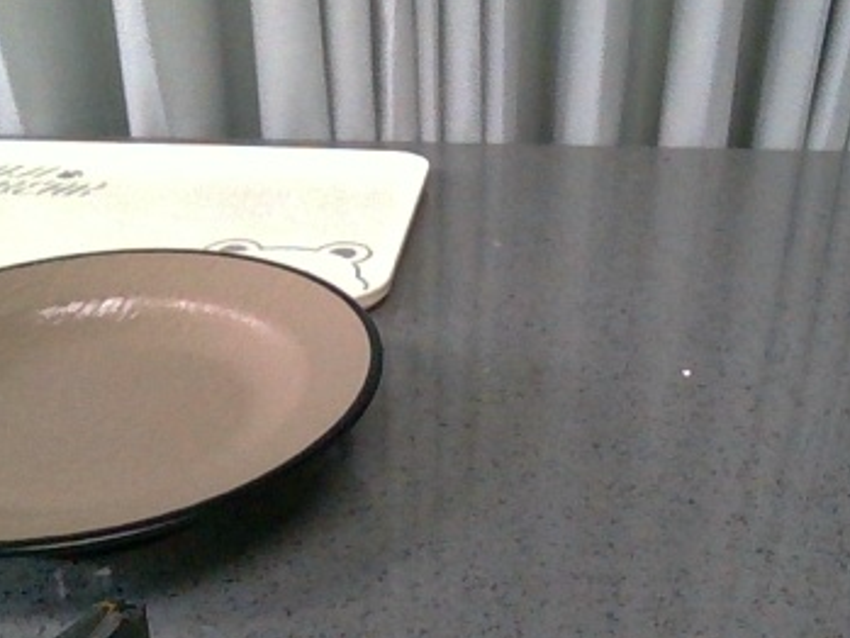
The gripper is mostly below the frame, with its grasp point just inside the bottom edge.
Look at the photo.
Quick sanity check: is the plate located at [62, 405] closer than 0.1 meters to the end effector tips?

nope

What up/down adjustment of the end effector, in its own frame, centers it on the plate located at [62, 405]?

down: 0.124 meters

